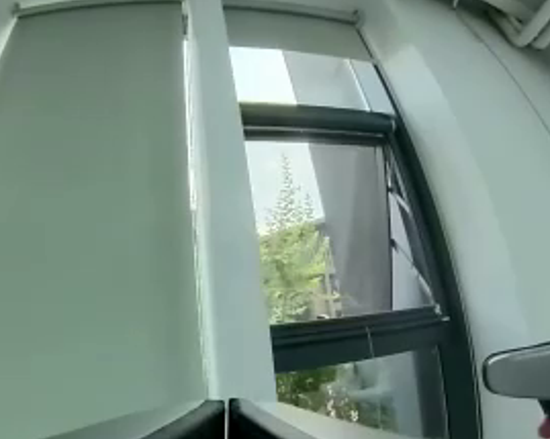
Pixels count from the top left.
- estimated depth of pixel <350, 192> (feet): 4.3
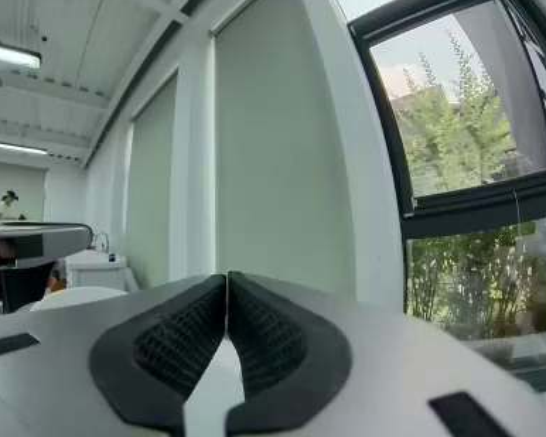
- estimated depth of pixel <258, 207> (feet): 3.5
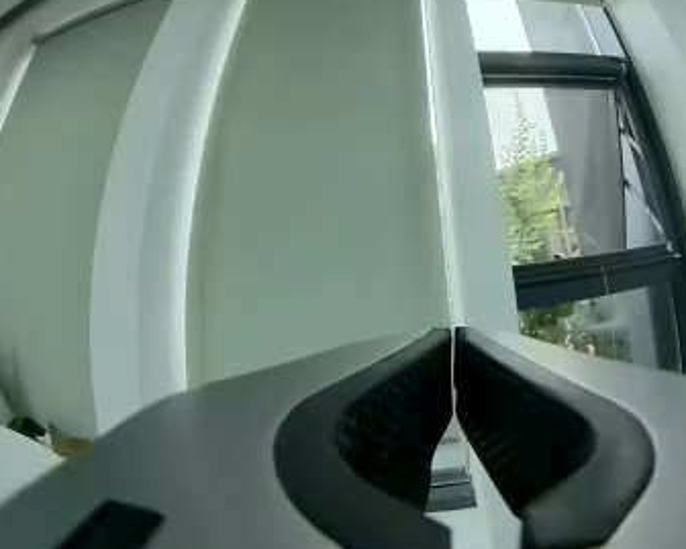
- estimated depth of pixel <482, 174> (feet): 2.1
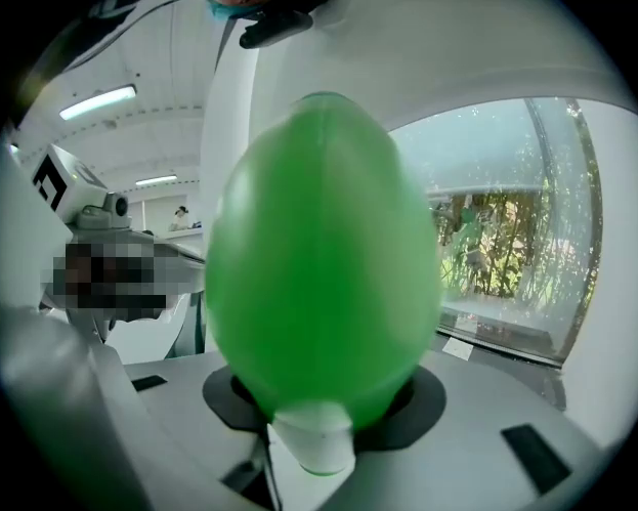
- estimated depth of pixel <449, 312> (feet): 0.8
